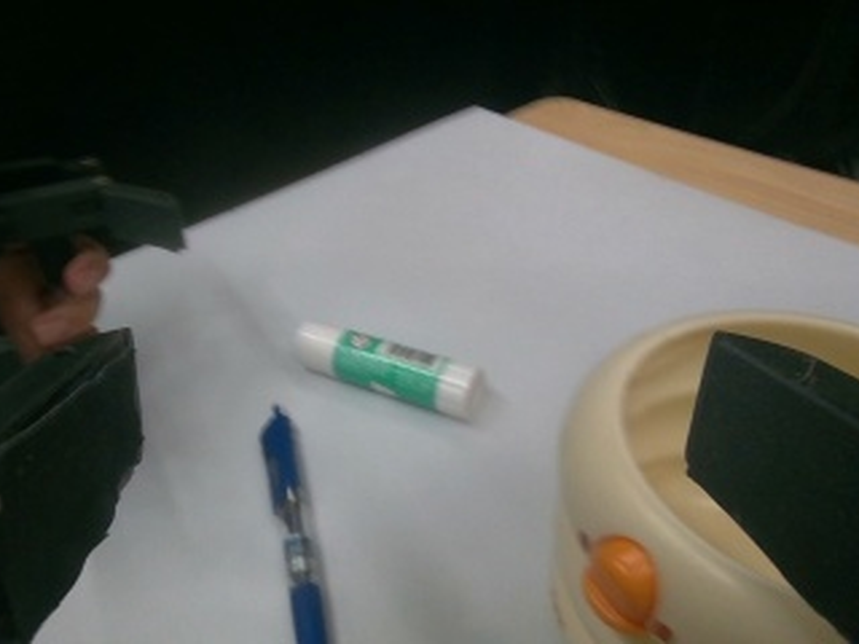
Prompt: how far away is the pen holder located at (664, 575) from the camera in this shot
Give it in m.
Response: 0.115m

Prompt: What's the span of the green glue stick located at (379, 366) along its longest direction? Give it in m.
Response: 0.098m

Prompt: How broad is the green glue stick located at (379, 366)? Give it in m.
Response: 0.024m

